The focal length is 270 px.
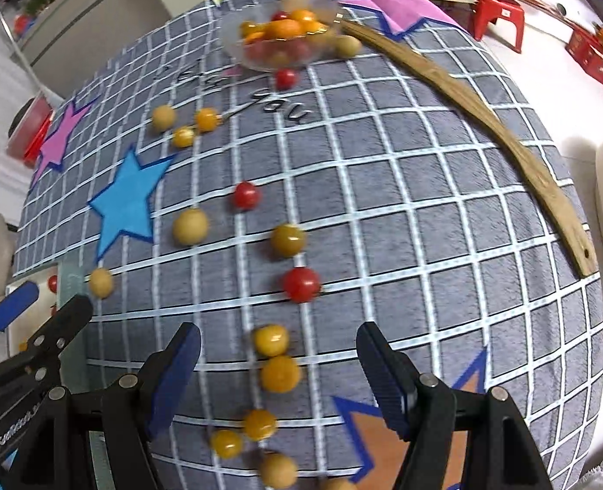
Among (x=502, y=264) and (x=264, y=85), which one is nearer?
(x=502, y=264)

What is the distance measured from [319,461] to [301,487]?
2.8cm

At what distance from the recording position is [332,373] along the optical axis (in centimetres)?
15.1

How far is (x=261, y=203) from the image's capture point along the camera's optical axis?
0.190 m

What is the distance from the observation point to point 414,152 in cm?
18.0

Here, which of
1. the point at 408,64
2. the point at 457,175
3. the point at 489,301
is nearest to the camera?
the point at 489,301

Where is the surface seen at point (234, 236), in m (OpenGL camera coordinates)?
(-0.048, 0.006, -0.186)

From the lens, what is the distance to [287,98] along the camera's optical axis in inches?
8.39

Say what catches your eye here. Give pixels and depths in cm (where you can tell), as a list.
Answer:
- long wooden stick (508, 138)
- red tomato (301, 283): 15.3 cm

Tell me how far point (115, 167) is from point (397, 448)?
14.39 inches

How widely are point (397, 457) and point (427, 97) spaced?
0.275 meters

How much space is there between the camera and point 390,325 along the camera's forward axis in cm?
15.3

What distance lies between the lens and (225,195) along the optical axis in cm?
19.8

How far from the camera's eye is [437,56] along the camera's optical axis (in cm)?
20.0

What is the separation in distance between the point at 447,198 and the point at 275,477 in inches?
8.37

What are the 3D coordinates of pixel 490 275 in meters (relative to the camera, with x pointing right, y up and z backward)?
(0.128, -0.018, -0.147)

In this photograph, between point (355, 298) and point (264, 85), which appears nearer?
point (355, 298)

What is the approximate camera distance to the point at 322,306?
0.535ft
